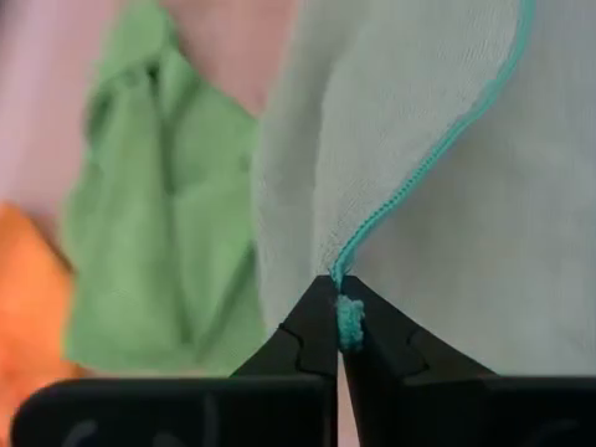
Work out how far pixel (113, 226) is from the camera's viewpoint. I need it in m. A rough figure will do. 0.25 metres.
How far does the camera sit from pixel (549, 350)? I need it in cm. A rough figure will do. 22 centimetres.
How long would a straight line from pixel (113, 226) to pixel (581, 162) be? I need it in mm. 282 millimetres.
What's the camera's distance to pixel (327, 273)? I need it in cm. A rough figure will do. 12 centimetres.
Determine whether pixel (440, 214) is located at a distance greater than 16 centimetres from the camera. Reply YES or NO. YES.
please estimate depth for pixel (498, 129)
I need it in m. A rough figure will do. 0.23 metres.
